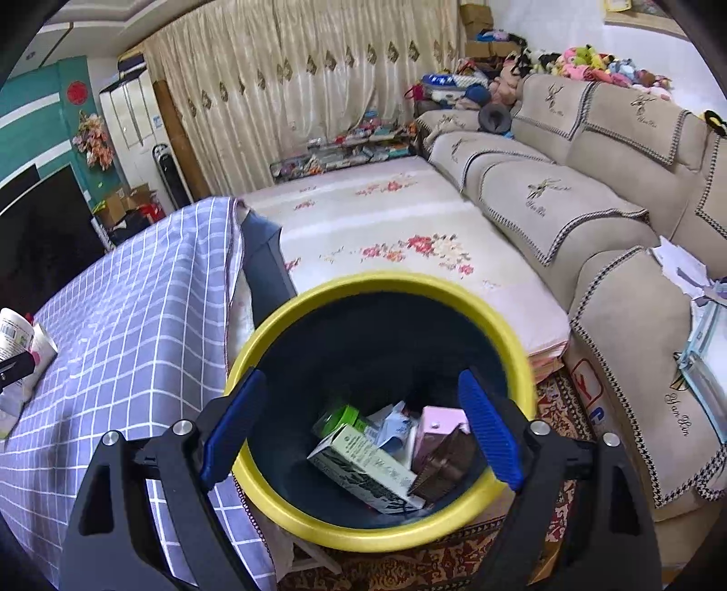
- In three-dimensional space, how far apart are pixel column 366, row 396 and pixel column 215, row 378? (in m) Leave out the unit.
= 0.189
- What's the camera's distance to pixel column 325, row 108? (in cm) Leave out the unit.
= 217.3
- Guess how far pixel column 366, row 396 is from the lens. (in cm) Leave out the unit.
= 33.9
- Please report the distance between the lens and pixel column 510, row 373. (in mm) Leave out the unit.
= 175
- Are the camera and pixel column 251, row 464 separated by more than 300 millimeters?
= No
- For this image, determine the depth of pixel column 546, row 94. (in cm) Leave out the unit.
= 104.6
